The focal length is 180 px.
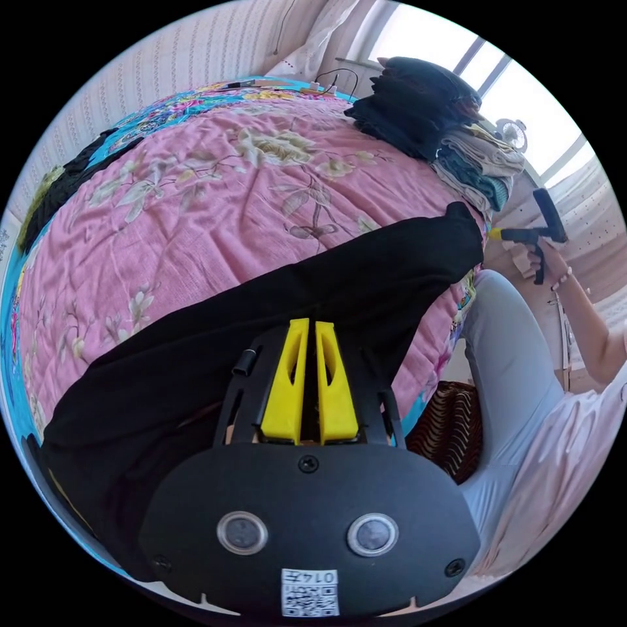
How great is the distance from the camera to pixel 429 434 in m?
0.344

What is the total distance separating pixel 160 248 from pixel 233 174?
18.0 cm

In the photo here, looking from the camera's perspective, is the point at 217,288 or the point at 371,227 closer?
the point at 217,288

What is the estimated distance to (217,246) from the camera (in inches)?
7.59

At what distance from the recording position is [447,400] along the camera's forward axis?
0.335 meters

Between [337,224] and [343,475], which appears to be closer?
[343,475]

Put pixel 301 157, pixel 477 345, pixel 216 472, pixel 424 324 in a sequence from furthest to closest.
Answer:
pixel 477 345 > pixel 301 157 > pixel 424 324 > pixel 216 472

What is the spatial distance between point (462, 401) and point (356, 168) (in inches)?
21.91

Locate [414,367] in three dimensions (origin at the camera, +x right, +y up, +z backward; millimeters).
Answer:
(130, -63, -220)

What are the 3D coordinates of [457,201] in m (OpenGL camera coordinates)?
(0.407, 0.342, -0.368)

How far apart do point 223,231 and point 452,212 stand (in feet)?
1.649

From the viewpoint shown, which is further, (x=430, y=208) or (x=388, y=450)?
(x=430, y=208)

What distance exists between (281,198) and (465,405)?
544mm

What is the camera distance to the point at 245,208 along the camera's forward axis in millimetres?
225

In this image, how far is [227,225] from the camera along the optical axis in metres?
0.210

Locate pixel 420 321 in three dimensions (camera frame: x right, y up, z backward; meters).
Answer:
(0.145, -0.003, -0.232)

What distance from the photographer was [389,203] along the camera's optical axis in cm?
28.8

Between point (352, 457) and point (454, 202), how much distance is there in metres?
0.611

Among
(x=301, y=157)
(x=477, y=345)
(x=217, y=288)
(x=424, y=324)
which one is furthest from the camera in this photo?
(x=477, y=345)

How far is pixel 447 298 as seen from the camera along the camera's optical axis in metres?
0.263

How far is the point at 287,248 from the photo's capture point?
0.701 feet

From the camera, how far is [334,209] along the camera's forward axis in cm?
25.5

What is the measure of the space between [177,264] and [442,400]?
1.805 ft
